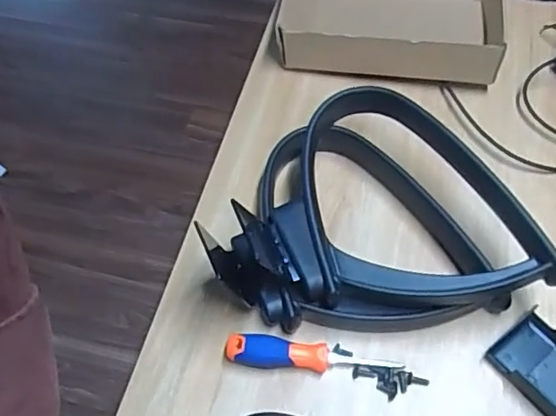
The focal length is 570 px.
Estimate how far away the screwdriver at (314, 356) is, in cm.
58.5
